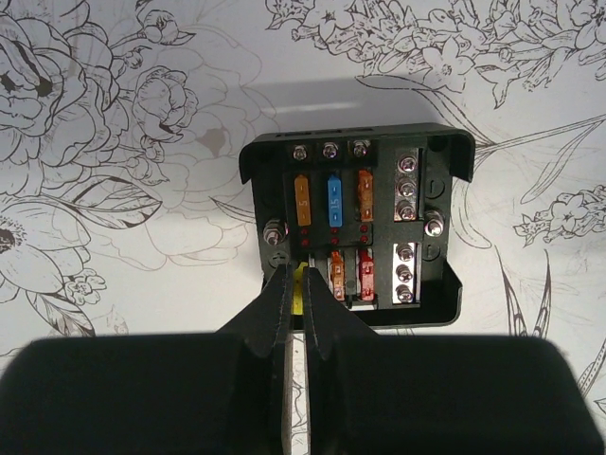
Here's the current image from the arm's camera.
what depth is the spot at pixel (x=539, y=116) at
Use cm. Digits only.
16.3

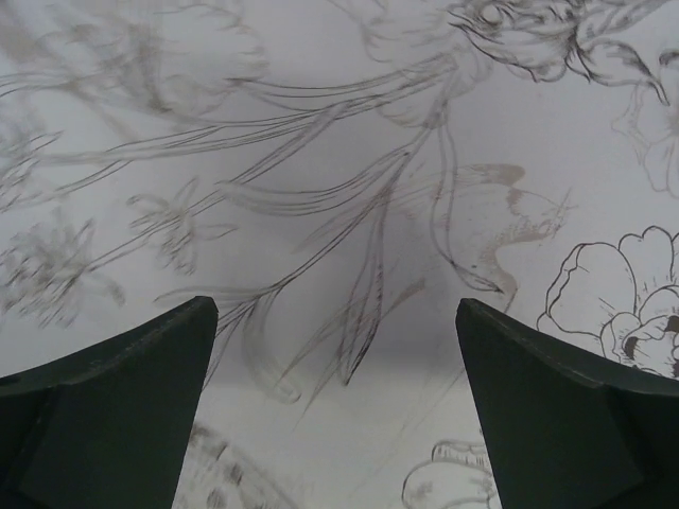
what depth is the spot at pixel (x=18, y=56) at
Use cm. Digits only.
17.7

